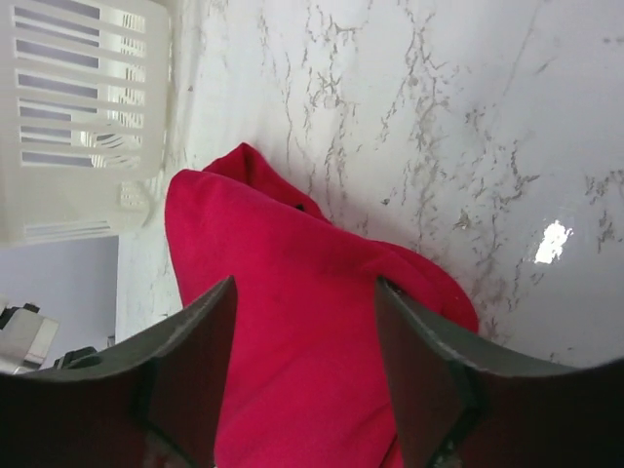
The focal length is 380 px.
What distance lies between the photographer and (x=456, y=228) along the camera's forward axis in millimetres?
135

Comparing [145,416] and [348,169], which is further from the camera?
[348,169]

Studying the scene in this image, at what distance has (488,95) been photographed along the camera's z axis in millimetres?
123

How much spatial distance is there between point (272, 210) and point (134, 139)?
26.9 centimetres

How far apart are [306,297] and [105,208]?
0.333 meters

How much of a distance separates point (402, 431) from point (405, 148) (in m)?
0.101

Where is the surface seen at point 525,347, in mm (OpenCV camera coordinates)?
(67, 35, 118)

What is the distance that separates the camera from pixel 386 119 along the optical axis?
6.27 inches

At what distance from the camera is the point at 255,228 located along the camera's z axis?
18.0cm

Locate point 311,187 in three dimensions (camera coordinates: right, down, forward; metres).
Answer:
(0.001, -0.025, 0.203)

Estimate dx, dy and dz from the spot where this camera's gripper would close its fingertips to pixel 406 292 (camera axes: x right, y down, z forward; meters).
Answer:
(0.035, 0.000, -0.016)

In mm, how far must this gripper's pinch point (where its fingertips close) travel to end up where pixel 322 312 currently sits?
20

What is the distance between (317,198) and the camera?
199 millimetres

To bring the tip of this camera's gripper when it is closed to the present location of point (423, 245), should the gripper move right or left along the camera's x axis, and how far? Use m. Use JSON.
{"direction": "right", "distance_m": 0.046}

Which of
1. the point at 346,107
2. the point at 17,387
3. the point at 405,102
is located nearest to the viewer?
the point at 17,387

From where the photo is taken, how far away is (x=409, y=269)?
0.453 ft

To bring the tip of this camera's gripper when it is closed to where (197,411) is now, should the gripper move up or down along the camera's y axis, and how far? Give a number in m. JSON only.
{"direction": "down", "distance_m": 0.024}

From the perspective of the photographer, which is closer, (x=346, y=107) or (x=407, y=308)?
(x=407, y=308)

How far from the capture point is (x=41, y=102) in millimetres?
313

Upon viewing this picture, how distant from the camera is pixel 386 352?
12.7cm

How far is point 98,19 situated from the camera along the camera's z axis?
0.322 metres

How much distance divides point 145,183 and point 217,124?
0.180 metres

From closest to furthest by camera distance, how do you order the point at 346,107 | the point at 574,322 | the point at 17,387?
the point at 17,387
the point at 574,322
the point at 346,107

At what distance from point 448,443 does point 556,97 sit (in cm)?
9.7

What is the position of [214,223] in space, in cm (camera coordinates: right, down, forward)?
(-5.1, -0.6, 20.2)

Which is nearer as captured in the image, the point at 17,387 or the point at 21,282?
the point at 17,387
